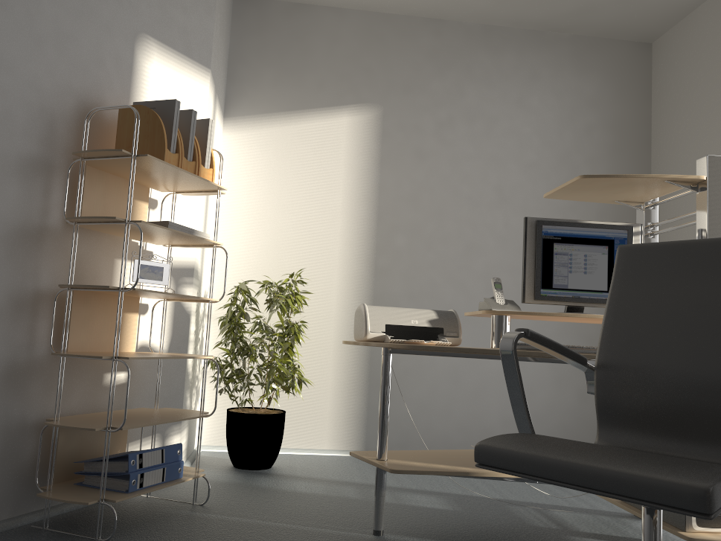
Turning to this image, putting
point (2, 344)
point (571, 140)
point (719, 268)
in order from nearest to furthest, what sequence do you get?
point (719, 268), point (2, 344), point (571, 140)

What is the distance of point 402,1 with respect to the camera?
14.4ft

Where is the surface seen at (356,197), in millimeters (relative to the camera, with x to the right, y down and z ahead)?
(-29, -487, 4403)

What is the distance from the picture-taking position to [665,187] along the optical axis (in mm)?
2827

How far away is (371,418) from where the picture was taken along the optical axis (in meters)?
4.27

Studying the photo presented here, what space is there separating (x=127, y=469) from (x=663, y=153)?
3.93m

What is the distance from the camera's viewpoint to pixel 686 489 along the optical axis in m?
1.08

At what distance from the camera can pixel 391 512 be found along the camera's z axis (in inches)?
113

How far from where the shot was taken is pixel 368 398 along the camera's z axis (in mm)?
4283

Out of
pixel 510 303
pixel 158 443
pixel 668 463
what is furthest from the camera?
pixel 158 443

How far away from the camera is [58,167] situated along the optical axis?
102 inches

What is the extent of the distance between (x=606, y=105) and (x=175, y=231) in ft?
11.1

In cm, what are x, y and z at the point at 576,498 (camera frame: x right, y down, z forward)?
(109, 115, 333)

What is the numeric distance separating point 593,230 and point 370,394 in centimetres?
198

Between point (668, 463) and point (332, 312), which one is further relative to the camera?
point (332, 312)

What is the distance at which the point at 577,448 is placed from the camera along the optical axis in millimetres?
1323

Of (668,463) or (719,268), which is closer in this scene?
(668,463)

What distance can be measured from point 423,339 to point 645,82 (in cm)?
311

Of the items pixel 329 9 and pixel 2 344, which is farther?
pixel 329 9

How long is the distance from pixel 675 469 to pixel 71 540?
6.55 ft

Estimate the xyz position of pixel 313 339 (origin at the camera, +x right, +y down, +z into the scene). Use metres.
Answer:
(-0.30, 0.45, 4.28)

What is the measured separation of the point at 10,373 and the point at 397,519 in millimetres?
1615

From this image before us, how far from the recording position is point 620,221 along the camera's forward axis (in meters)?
4.61
